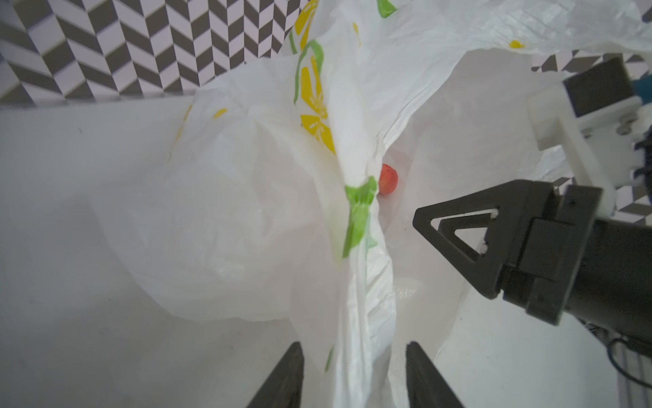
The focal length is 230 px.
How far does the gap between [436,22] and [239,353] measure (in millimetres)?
259

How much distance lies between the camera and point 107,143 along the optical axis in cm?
24.2

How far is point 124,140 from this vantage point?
0.25 meters

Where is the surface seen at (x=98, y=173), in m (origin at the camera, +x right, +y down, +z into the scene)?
(-0.242, -0.042, 0.221)

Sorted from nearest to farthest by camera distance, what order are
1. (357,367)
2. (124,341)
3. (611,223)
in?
(357,367), (611,223), (124,341)

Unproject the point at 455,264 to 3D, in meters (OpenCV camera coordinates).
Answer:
(0.071, 0.027, 0.150)

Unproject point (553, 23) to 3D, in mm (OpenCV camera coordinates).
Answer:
(124, -112, 138)

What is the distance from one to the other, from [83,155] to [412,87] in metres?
0.32

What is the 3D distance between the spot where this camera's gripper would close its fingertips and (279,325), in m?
0.13

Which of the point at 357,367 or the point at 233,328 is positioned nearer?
the point at 357,367

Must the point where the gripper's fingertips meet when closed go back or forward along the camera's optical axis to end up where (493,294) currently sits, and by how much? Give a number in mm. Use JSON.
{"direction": "forward", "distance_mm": 36}

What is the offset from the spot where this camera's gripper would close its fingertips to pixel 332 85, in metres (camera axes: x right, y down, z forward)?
(-0.005, -0.103, 0.000)

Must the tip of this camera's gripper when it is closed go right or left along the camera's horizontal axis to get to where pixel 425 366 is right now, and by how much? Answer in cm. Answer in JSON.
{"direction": "right", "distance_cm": 2.7}

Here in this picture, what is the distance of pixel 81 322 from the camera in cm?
16.1

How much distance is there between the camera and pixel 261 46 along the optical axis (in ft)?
1.22

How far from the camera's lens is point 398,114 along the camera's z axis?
0.12 metres

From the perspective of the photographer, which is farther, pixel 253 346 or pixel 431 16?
pixel 253 346

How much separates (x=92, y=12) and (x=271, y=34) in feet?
0.69

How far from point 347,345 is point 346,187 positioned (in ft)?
0.17

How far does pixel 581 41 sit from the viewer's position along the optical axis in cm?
13.9

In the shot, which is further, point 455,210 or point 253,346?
point 253,346

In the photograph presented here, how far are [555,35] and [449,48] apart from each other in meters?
0.07

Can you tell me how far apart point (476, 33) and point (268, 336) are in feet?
0.85

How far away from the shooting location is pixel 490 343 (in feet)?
0.94

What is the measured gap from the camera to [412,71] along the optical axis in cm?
13.1

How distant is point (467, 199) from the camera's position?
160 mm

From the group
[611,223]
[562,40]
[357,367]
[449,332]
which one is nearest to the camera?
[357,367]
